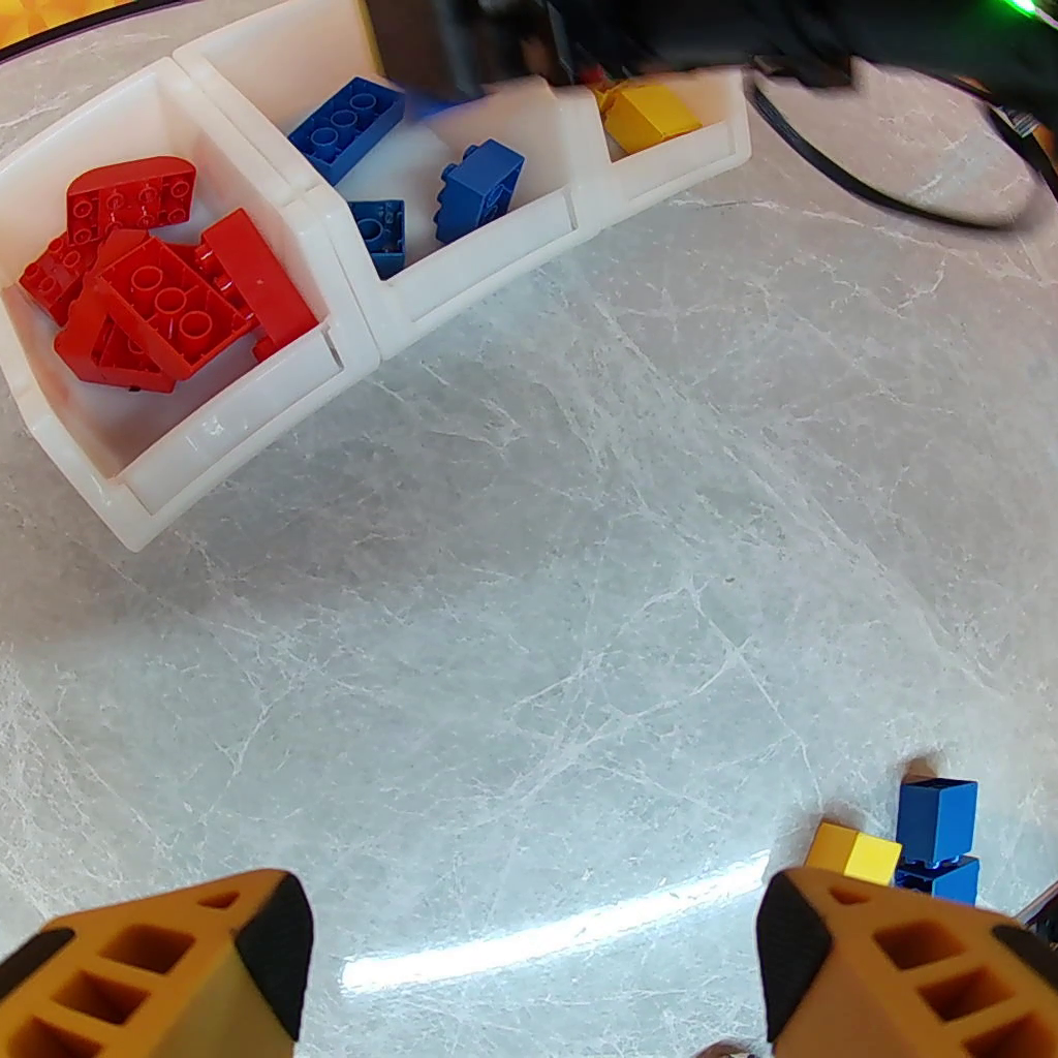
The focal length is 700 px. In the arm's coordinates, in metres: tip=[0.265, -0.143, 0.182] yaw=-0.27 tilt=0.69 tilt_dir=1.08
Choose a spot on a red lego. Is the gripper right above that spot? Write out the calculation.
Red lego: pixel (146, 192)
Going straight down, the gripper lands at: (402, 757)
Offset right in the picture: about -0.132 m
Offset up in the picture: about 0.236 m
Picture right, in the arm's axes = (cos(yaw), sin(yaw)) = (cos(-0.27), sin(-0.27)) = (0.964, -0.267)
Picture up, in the arm's axes = (-sin(yaw), cos(yaw)) = (0.267, 0.964)
Move = offset right * picture right + offset up * picture up = -0.132 * (0.964, -0.267) + 0.236 * (0.267, 0.964) = (-0.064, 0.263) m
Goal = tip + move = (0.265, -0.143) + (-0.064, 0.263) = (0.201, 0.120) m
Length of the move = sqrt((-0.064)^2 + 0.263^2) = 0.271 m
Lined up (within 0.02 m)? 0.271 >= 0.02, so no
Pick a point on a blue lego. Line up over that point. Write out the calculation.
Blue lego: pixel (343, 130)
Going straight down, the gripper lands at: (402, 757)
Offset right in the picture: about -0.044 m
Offset up in the picture: about 0.283 m
Picture right, in the arm's axes = (cos(yaw), sin(yaw)) = (cos(-0.27), sin(-0.27)) = (0.964, -0.267)
Picture up, in the arm's axes = (-sin(yaw), cos(yaw)) = (0.267, 0.964)
Move = offset right * picture right + offset up * picture up = -0.044 * (0.964, -0.267) + 0.283 * (0.267, 0.964) = (0.033, 0.285) m
Goal = tip + move = (0.265, -0.143) + (0.033, 0.285) = (0.298, 0.142) m
Length of the move = sqrt(0.033^2 + 0.285^2) = 0.287 m
Lined up before moving (within 0.02 m)? 0.287 >= 0.02, so no
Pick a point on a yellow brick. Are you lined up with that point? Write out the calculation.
Yellow brick: pixel (647, 116)
Going straight down, the gripper lands at: (402, 757)
Offset right in the picture: about 0.110 m
Offset up in the picture: about 0.313 m
Picture right, in the arm's axes = (cos(yaw), sin(yaw)) = (cos(-0.27), sin(-0.27)) = (0.964, -0.267)
Picture up, in the arm's axes = (-sin(yaw), cos(yaw)) = (0.267, 0.964)
Move = offset right * picture right + offset up * picture up = 0.110 * (0.964, -0.267) + 0.313 * (0.267, 0.964) = (0.190, 0.272) m
Goal = tip + move = (0.265, -0.143) + (0.190, 0.272) = (0.455, 0.129) m
Length of the move = sqrt(0.190^2 + 0.272^2) = 0.332 m
Lined up (within 0.02 m)? 0.332 >= 0.02, so no
